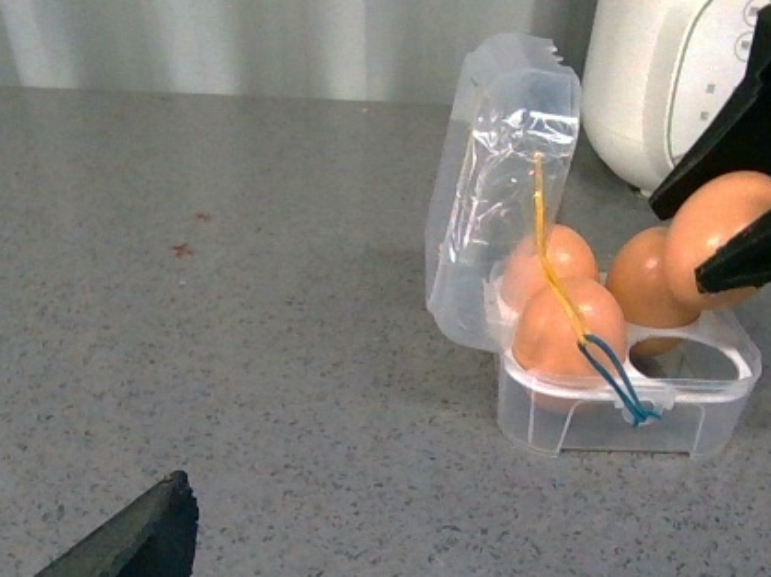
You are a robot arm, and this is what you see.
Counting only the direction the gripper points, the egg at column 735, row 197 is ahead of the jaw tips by 6.4 in.
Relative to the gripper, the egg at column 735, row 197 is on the right.
